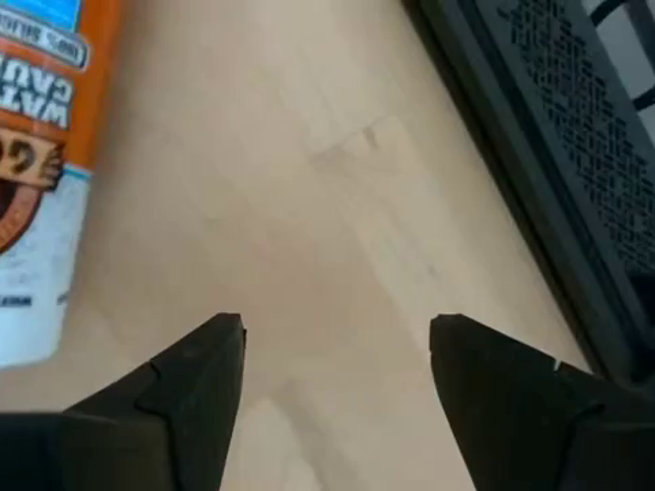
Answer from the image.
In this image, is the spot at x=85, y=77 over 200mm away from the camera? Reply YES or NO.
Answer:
NO
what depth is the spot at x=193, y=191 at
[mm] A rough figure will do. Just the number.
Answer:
150
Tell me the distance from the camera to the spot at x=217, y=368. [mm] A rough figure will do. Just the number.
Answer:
76
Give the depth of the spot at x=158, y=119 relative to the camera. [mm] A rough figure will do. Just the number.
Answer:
146
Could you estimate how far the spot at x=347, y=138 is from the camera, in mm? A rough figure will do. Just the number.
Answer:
162
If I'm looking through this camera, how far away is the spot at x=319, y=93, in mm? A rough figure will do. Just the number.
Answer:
160
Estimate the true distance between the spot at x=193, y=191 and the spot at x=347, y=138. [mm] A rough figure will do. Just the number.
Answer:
59
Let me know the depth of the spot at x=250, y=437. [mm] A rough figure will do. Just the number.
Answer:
155
